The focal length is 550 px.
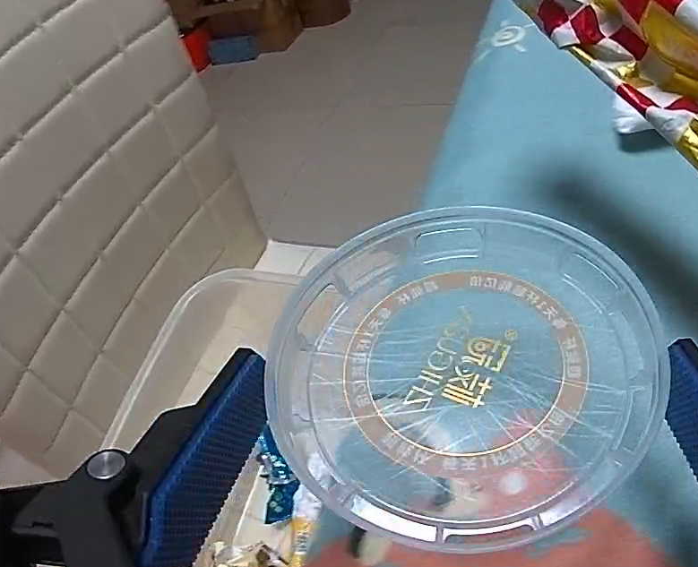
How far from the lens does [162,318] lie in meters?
0.544

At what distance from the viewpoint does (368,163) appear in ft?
4.813

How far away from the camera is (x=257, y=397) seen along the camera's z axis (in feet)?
0.388

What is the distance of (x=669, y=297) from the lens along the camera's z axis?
166 mm

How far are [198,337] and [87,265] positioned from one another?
0.394ft

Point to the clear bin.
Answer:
[213,326]

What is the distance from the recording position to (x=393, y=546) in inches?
5.67

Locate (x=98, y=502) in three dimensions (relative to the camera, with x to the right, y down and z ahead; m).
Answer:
(-0.039, 0.034, 0.073)

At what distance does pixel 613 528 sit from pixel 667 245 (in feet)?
0.354

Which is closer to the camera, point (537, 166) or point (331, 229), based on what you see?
point (537, 166)

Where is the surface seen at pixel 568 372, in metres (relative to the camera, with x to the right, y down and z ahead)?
(0.049, 0.021, 0.117)

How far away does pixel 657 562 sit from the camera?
11.7cm

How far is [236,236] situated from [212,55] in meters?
1.779

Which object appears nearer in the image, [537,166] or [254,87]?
[537,166]

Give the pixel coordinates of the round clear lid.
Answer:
[465, 381]

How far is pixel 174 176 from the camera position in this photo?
52.0cm

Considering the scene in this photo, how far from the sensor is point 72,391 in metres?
0.442

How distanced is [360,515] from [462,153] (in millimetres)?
183

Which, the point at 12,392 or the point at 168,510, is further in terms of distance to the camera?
the point at 12,392
